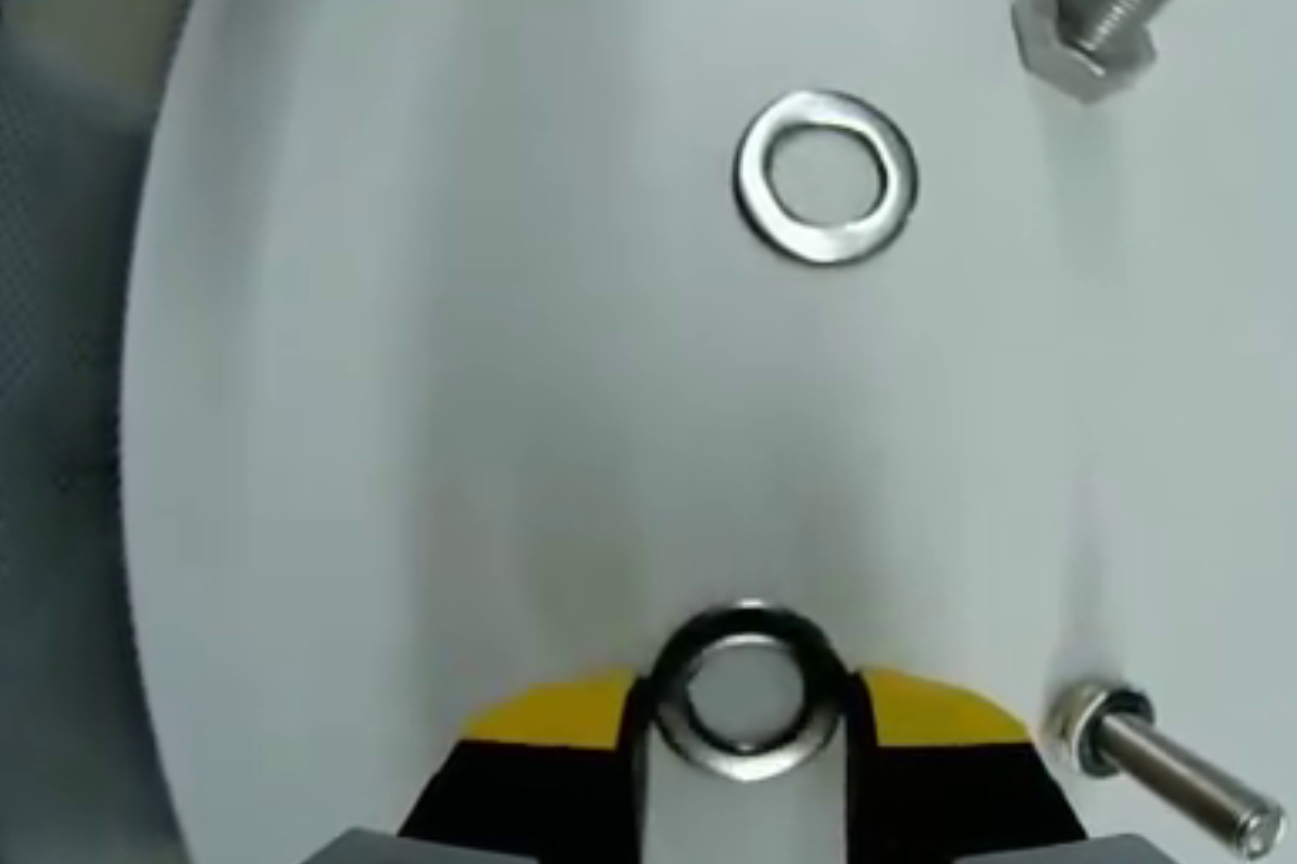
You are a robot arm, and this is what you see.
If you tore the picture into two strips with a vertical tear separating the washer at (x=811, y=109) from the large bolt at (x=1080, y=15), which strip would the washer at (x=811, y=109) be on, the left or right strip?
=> left
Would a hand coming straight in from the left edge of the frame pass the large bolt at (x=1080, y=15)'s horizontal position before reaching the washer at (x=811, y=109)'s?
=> no
